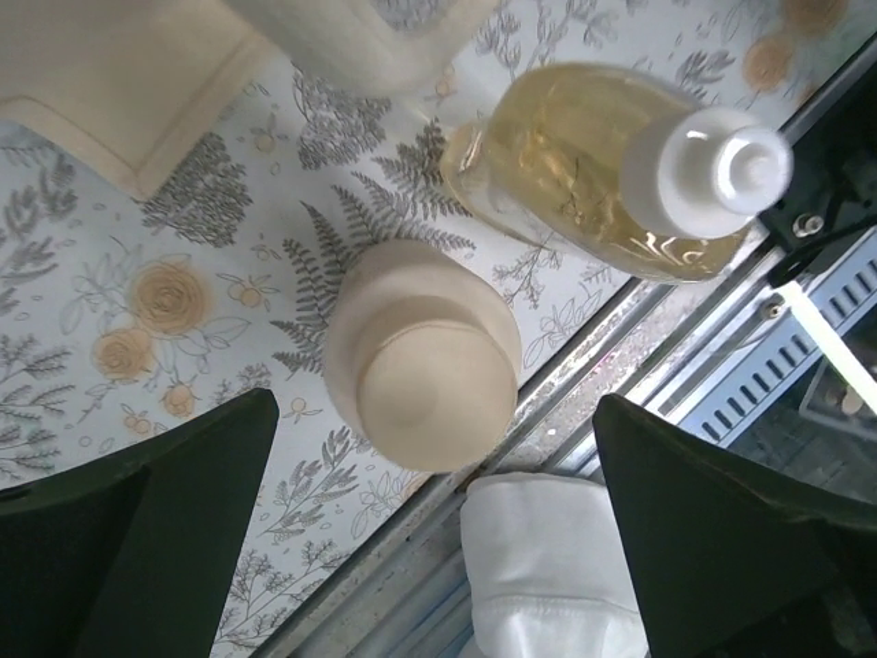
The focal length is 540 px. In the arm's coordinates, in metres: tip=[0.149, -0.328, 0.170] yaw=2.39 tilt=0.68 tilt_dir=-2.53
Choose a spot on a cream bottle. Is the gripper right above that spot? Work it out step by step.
Cream bottle: at (426, 357)
Spot straight below the gripper: (428, 401)
Error right in the picture ≈ 0.000 m
Error up in the picture ≈ 0.013 m
Picture right, in the arm's axes = (cos(yaw), sin(yaw)) = (cos(2.39), sin(2.39)) = (-0.731, 0.683)
Picture up, in the arm's axes = (-sin(yaw), cos(yaw)) = (-0.683, -0.731)
Move = error right · picture right + error up · picture up = 0.000 · (-0.731, 0.683) + 0.013 · (-0.683, -0.731) = (-0.009, -0.010) m
New position = tip + move = (0.149, -0.328) + (-0.009, -0.010) = (0.140, -0.338) m
Length of the move = √((-0.009)² + (-0.010)²) = 0.013 m
Lined up (within 0.02 m)? 0.013 < 0.02, so yes
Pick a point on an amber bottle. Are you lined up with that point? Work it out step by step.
Amber bottle: at (617, 152)
Spot straight below the gripper: (428, 401)
Error right in the picture ≈ 0.048 m
Error up in the picture ≈ 0.068 m
Picture right, in the arm's axes = (cos(yaw), sin(yaw)) = (cos(2.39), sin(2.39)) = (-0.731, 0.683)
Picture up, in the arm's axes = (-sin(yaw), cos(yaw)) = (-0.683, -0.731)
Move = error right · picture right + error up · picture up = 0.048 · (-0.731, 0.683) + 0.068 · (-0.683, -0.731) = (-0.082, -0.017) m
New position = tip + move = (0.149, -0.328) + (-0.082, -0.017) = (0.067, -0.345) m
Length of the move = √((-0.082)² + (-0.017)²) = 0.084 m
Lined up (within 0.02 m)? 0.084 ≥ 0.02, so no
